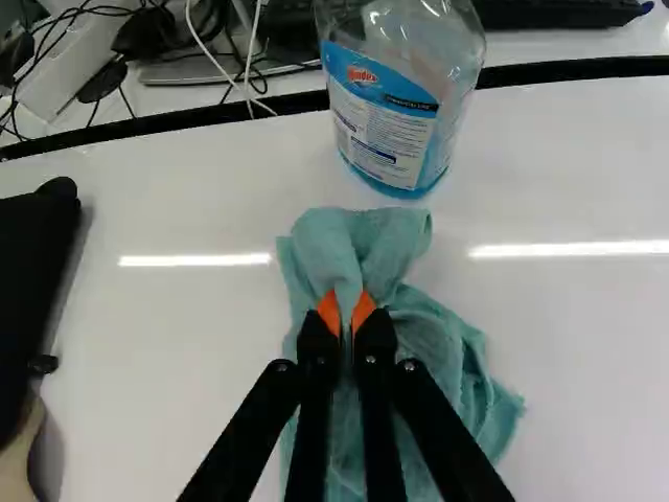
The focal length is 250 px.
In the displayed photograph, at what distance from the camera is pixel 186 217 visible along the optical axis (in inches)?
10.68

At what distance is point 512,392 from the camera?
0.587 ft

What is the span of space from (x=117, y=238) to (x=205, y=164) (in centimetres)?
12.7

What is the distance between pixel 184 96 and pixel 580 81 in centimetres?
48.0

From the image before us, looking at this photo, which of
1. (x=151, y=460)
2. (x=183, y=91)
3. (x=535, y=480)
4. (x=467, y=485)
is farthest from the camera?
(x=183, y=91)

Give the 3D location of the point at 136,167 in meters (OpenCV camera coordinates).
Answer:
(-0.257, -0.116, 0.306)

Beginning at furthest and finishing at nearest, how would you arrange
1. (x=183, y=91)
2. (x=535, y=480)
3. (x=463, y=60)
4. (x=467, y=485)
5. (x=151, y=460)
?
(x=183, y=91) > (x=151, y=460) > (x=535, y=480) > (x=463, y=60) > (x=467, y=485)

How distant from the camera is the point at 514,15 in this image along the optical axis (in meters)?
0.276

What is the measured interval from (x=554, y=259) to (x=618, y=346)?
0.248 ft

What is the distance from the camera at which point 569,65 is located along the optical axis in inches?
10.58

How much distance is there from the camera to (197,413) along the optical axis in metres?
0.204

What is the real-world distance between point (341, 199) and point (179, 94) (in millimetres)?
289

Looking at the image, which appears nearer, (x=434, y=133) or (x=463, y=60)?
(x=463, y=60)

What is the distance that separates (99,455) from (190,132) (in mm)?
347

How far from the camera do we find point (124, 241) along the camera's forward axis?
272 mm

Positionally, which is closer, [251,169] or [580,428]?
[580,428]

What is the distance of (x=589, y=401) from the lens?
0.560 ft

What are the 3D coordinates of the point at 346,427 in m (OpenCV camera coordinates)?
(0.002, 0.088, 0.131)

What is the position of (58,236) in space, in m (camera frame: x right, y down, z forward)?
(-0.306, -0.026, 0.259)

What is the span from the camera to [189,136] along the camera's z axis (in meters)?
0.311

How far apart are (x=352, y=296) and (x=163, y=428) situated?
0.206m

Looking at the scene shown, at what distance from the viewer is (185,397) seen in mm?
209

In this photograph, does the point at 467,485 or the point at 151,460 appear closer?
the point at 467,485
